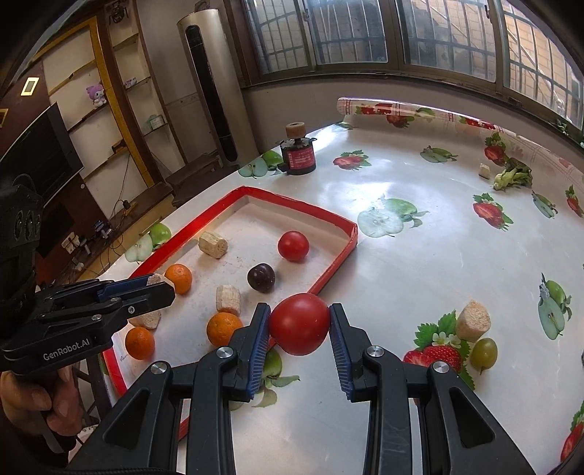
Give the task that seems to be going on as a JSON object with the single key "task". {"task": "picking up round, produce-like items and sorting them into or out of a tray"}
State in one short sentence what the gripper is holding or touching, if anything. The gripper at the bottom of the view has a round, shiny red object between its fingertips.
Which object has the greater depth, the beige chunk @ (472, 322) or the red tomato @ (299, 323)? the beige chunk
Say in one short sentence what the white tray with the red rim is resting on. The tray is resting on a table covered with a white, fruit-patterned tablecloth.
